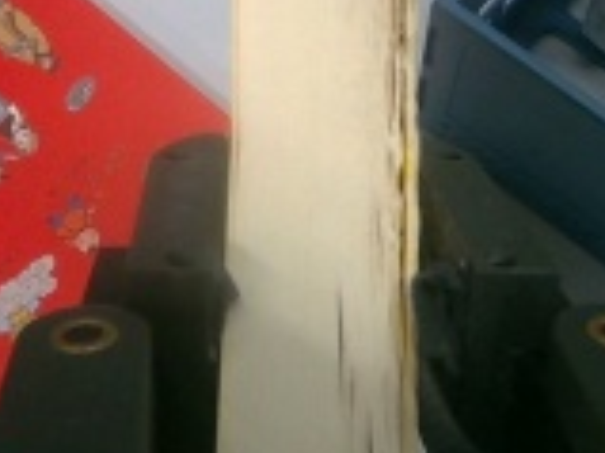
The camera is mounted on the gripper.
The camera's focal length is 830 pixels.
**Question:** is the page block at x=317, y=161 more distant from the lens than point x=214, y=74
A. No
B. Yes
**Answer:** A. No

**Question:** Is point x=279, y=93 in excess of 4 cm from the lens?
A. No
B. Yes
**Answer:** B. Yes

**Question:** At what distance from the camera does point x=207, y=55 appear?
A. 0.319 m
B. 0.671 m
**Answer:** A. 0.319 m

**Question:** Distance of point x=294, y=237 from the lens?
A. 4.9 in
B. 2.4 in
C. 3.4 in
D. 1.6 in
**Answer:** C. 3.4 in

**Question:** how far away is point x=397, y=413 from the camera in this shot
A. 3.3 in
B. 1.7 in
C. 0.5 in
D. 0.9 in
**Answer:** A. 3.3 in

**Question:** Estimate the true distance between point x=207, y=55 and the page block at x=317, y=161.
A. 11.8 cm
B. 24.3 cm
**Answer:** B. 24.3 cm

